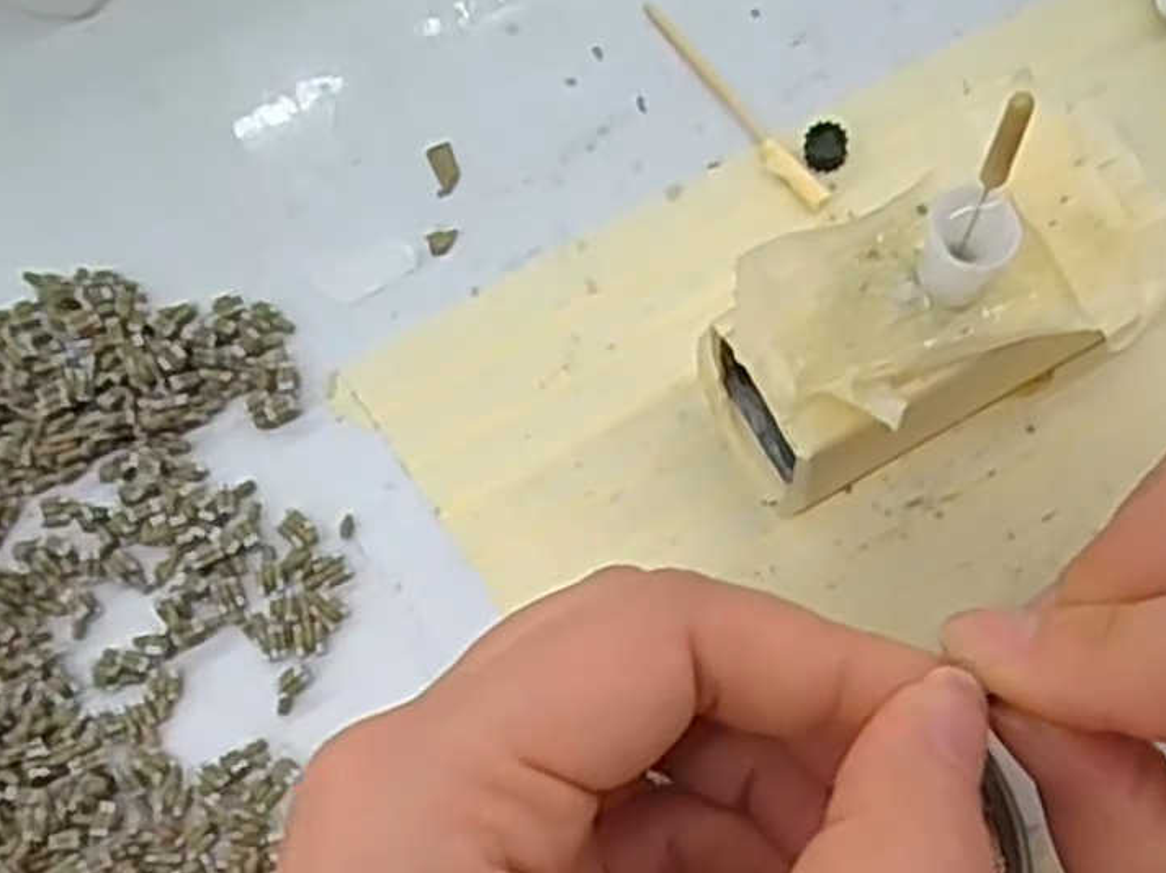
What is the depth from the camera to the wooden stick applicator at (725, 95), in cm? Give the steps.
Edge pixels: (645, 11), (825, 204)
Actual size across the view ~ 5.4 cm
Size in the image = sqrt((825 - 645)**2 + (204 - 11)**2) = 264 px
Focal length ~ 1200 px
Depth = focal length * actual size / size in the image = 1200 * 5.4 / 264 = 24.5 cm
